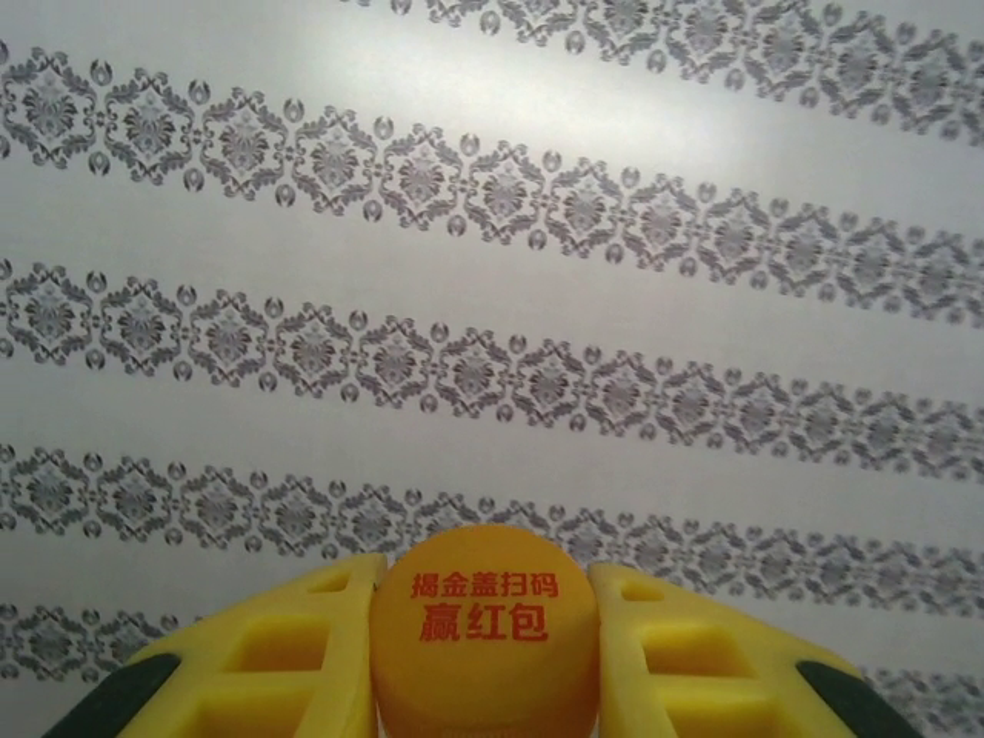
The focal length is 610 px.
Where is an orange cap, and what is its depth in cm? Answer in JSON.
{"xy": [483, 618], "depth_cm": 7.3}
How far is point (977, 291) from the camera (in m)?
0.490
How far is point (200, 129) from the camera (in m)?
0.398
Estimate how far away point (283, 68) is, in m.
0.395
